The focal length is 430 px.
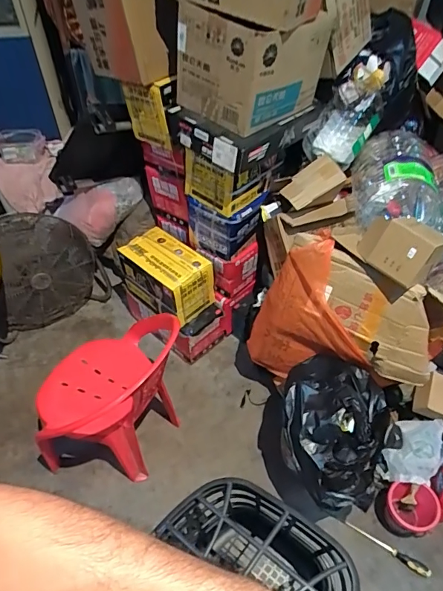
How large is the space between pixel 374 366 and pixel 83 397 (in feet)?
2.921

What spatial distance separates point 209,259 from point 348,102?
0.738 meters

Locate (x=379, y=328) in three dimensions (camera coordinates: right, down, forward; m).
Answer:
(0.442, 0.094, 1.165)

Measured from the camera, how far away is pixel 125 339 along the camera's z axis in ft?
4.770

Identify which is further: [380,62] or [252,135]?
[380,62]

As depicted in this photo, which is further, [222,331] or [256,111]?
[222,331]

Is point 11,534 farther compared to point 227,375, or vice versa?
point 227,375

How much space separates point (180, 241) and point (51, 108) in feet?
2.896

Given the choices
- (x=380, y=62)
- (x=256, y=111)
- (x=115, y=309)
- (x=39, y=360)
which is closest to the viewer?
(x=256, y=111)

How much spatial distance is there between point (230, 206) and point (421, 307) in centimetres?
69.0

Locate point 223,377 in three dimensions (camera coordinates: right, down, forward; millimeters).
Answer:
(8, 338, 1731)

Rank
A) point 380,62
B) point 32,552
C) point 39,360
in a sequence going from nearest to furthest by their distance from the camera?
point 32,552
point 380,62
point 39,360

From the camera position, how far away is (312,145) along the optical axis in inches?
60.09

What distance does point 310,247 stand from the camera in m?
1.157

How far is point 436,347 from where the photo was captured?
3.965 feet

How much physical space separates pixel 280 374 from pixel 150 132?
965 millimetres

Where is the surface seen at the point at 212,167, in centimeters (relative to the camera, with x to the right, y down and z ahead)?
(-2.4, -38.9, 134.8)

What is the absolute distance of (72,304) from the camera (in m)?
1.953

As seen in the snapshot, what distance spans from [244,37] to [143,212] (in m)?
0.908

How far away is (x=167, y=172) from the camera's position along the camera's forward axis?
5.490 ft

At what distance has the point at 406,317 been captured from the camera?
1121mm

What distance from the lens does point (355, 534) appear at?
4.187ft

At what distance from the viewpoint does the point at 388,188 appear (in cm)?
145.4
